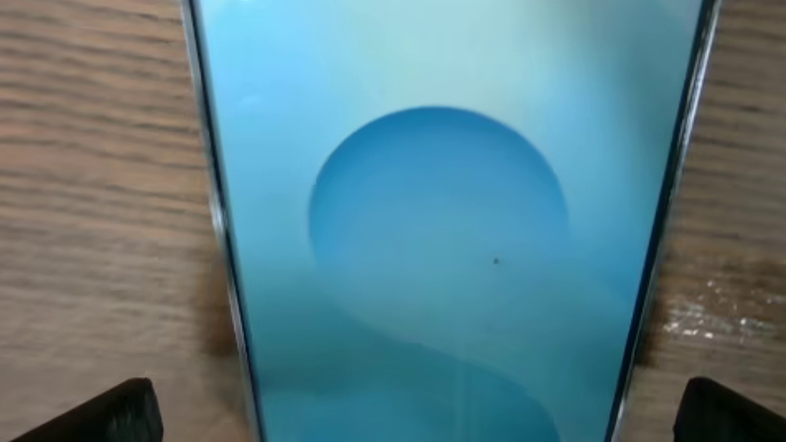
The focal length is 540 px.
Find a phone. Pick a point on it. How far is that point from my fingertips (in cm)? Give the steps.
Where the fingertips would meet: at (417, 408), depth ≈ 9.5 cm
Phone: at (449, 66), depth ≈ 7.7 cm
Ahead = object depth - fingertip depth = 7.7 - 9.5 = -1.8 cm
Right of the fingertips ≈ 0.5 cm
Down from the fingertips ≈ -5.6 cm
Total distance = sqrt(ahead^2 + right^2 + down^2) = sqrt((-1.8)^2 + 0.5^2 + (-5.6)^2) = 5.9 cm
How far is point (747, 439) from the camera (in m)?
0.076
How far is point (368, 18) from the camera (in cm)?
7.5
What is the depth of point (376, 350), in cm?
9.8
